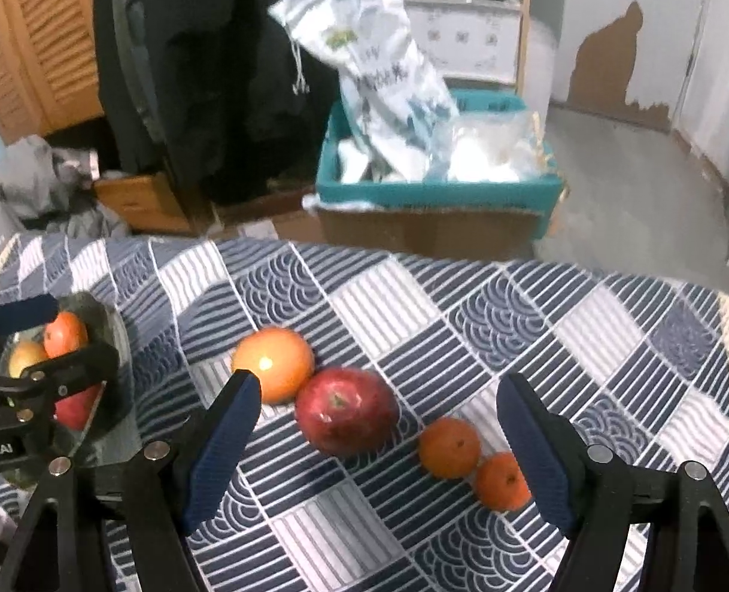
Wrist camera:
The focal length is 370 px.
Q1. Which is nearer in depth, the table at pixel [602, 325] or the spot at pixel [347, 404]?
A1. The spot at pixel [347, 404]

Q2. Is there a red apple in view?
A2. Yep

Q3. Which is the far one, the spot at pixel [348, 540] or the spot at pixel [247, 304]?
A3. The spot at pixel [247, 304]

